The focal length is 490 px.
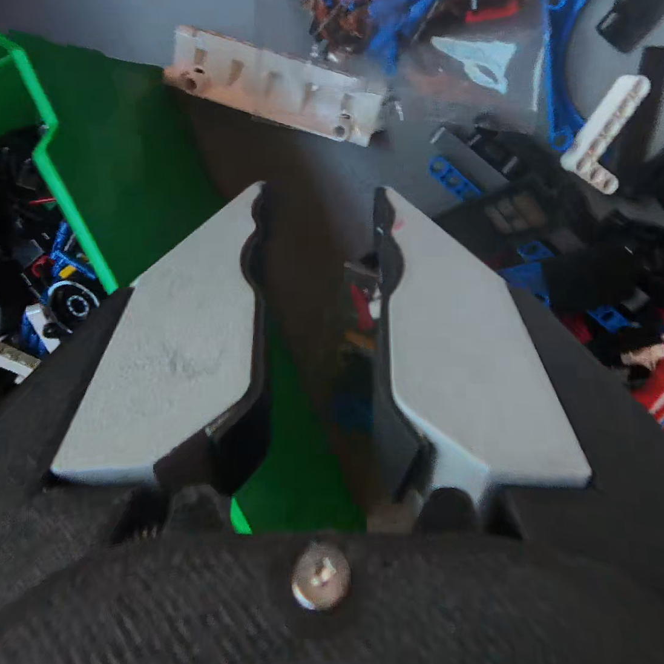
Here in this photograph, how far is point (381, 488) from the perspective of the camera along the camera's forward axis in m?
0.289

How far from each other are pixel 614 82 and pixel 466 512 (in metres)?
0.177

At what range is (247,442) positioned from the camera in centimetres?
7.7

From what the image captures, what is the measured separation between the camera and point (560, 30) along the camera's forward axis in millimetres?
158

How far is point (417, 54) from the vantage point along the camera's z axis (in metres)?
0.153

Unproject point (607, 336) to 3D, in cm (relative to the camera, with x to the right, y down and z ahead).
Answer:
(10.6, 0.0, 19.5)

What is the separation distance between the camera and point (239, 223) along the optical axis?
4.35 inches

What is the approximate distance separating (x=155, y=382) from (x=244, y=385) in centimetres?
1.4

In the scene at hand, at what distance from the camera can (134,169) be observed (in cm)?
14.8

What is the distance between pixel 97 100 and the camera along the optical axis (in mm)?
137

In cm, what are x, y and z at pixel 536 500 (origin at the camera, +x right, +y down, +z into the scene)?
(2.5, 2.0, 6.6)

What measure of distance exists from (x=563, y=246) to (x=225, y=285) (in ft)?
0.462

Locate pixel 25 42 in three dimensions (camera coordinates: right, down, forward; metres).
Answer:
(-0.078, -0.074, 0.111)

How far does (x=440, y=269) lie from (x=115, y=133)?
0.365ft

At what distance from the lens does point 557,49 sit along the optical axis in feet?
0.529

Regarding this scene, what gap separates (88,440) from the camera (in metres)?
0.071
